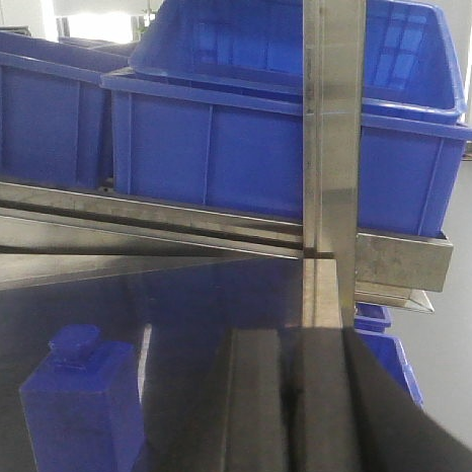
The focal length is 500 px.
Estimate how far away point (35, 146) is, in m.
0.690
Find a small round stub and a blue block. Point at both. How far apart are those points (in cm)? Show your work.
Small round stub: at (72, 346), depth: about 26.1 cm
Blue block: at (81, 404), depth: about 25.4 cm
Difference across the image: about 2.8 cm
Depth difference = 26.1 - 25.4 = 0.7 cm
Distance = sqrt(difference across the image^2 + depth difference^2) = sqrt(2.8^2 + 0.7^2) = 2.9 cm
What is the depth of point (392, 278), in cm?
65.0
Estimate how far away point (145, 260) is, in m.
0.587
